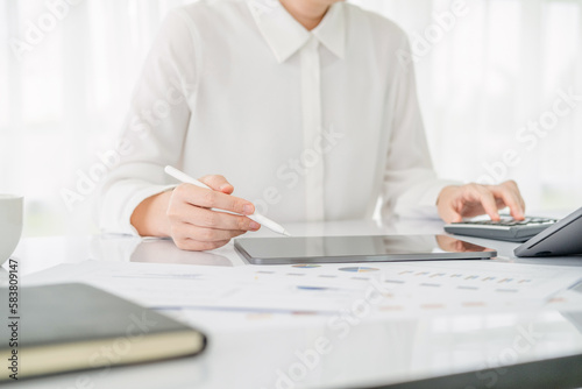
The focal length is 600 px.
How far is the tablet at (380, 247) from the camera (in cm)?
75.5
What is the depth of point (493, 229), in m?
0.935
